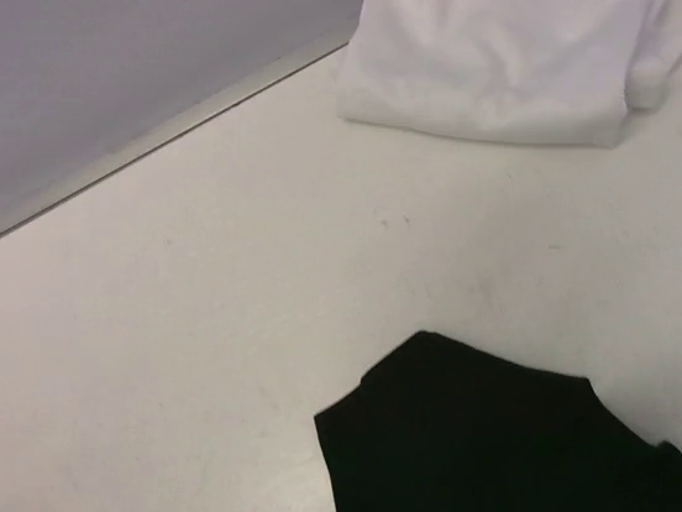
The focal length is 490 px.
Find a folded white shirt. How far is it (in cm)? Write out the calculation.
Pixel: (494, 62)
Edge pixels: (337, 73), (671, 73)
Size in the image = 671 - 337 = 334 px
True size ≈ 22.5 cm
Distance from the camera = focal length × true size / size in the image = 490 × 22.5 / 334 = 33.0 cm
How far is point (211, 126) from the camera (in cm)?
37.3
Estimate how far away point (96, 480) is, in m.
0.336
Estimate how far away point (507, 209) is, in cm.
32.1
